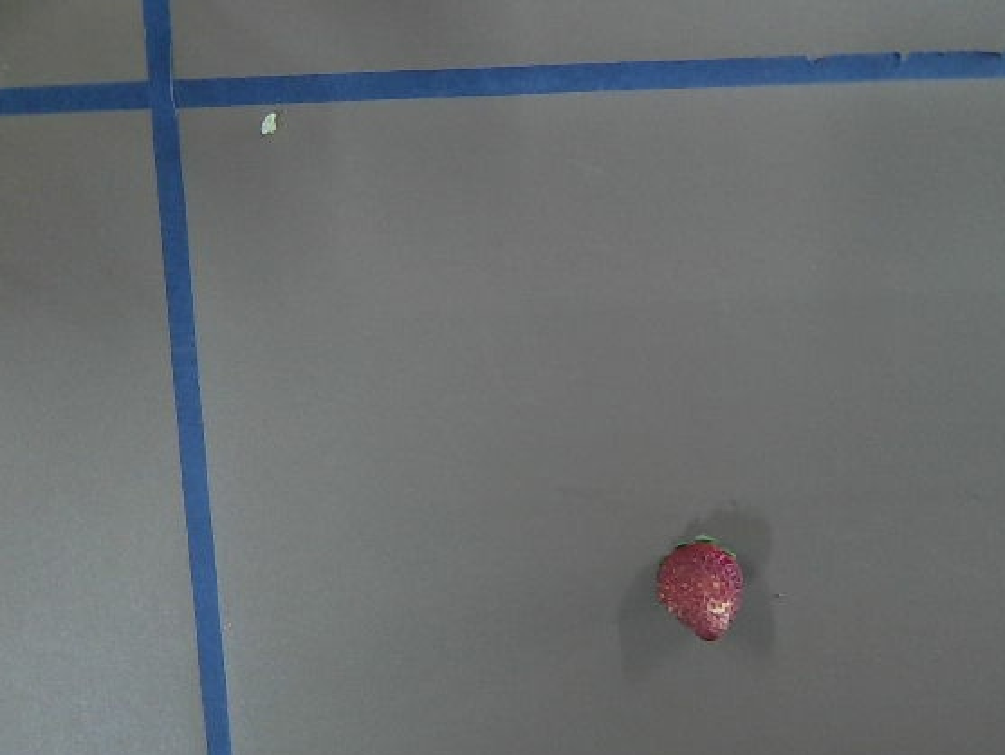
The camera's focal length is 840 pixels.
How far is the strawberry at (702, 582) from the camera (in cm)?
28.6
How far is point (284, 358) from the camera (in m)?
0.315
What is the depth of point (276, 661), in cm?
33.1
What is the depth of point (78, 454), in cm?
32.1
